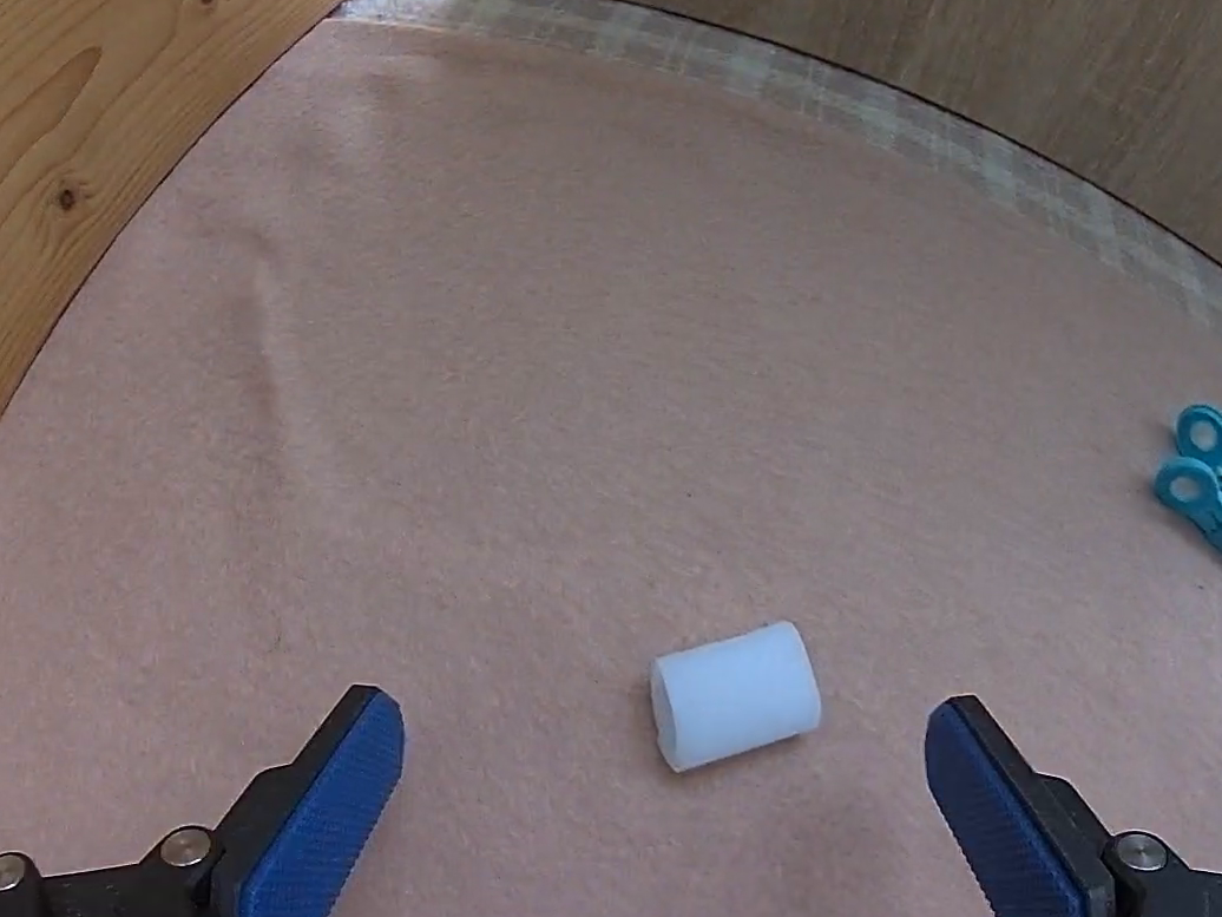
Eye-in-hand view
- With respect to the pink cloth at pixel (486,377), is the white cylinder on the right or the left as seen in the photo?
a. right
b. left
- a.
- With respect to the picture, does the white cylinder head down or up to reach the pink cloth at pixel (486,377)?
a. up
b. down
- a.
- For a robot that picked up the blue clip, which way would it carry it to reach the pink cloth at pixel (486,377), left or right in the frame?
a. left
b. right
- a.
- If the blue clip were slid to the white cylinder, which way would it move in the image, down or up?
a. up
b. down
- b.
